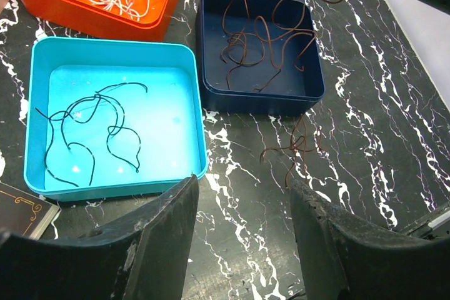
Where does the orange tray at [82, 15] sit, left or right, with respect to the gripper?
left
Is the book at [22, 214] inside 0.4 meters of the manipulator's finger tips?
yes
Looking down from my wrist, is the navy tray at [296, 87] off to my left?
no
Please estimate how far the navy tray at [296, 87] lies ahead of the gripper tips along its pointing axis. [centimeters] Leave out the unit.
29.9
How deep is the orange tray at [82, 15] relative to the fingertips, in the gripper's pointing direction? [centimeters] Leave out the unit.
27.9
